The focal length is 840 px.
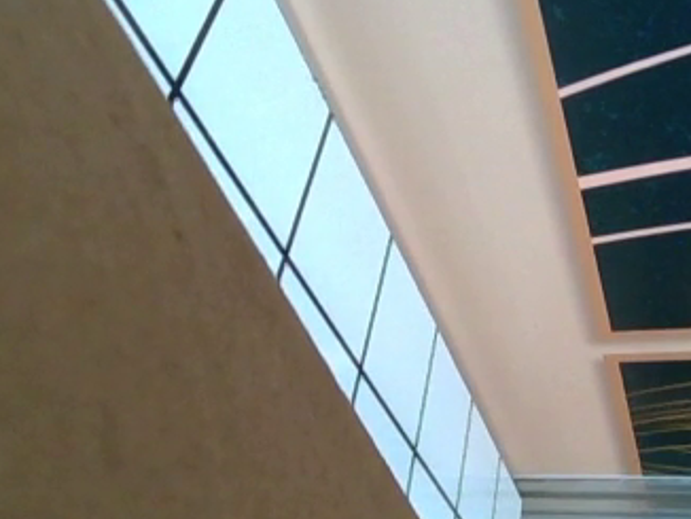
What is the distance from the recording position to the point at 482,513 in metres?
0.667

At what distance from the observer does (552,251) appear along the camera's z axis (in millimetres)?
566

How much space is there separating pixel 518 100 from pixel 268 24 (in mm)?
152

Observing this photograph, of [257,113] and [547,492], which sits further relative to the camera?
[547,492]

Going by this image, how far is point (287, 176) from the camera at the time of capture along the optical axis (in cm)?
40.4

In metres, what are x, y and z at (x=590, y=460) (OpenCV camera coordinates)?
(0.239, 0.197, 0.792)

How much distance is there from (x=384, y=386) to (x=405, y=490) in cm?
7.3

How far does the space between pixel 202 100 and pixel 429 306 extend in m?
0.308

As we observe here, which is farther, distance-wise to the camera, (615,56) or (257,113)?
(615,56)

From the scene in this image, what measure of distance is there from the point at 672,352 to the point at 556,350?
0.090m

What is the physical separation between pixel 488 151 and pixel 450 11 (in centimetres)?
9.8

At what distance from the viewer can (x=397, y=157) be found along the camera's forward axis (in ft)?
1.706

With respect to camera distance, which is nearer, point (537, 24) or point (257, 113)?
point (257, 113)

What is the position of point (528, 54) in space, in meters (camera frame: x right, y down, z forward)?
(0.098, -0.108, 0.447)

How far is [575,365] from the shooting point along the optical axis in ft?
2.191

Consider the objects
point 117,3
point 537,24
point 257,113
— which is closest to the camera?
point 117,3

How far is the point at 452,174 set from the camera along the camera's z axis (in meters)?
0.527

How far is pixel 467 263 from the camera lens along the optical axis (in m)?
0.591

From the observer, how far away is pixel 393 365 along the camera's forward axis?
1.666ft

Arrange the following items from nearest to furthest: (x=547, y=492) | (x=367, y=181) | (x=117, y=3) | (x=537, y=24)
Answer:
(x=117, y=3)
(x=537, y=24)
(x=367, y=181)
(x=547, y=492)

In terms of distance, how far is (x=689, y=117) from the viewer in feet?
1.500

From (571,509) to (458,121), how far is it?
498 mm

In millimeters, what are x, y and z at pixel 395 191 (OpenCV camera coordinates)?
(32, -43, 540)
